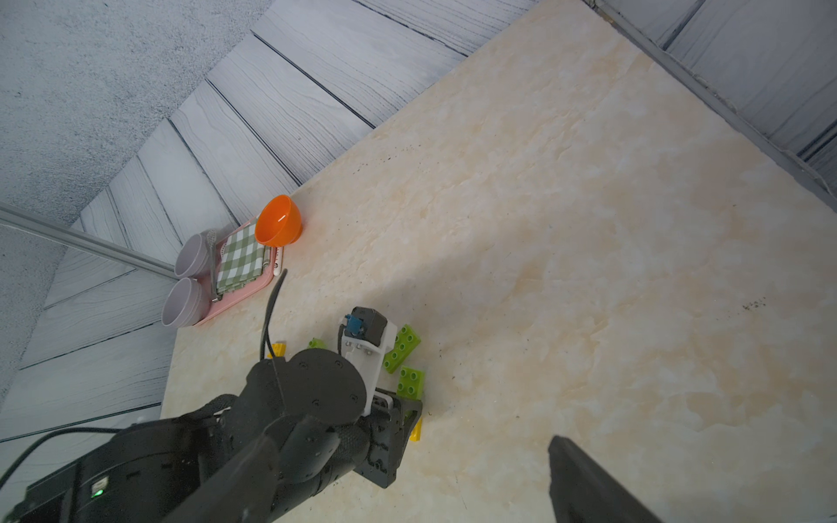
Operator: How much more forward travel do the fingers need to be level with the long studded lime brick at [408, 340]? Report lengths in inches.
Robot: 10.3 in
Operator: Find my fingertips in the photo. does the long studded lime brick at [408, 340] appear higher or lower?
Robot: higher
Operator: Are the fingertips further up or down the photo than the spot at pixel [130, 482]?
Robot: up
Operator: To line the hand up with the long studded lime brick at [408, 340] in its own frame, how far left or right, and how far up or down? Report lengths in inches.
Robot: 0.4 in to the left / 6.4 in down
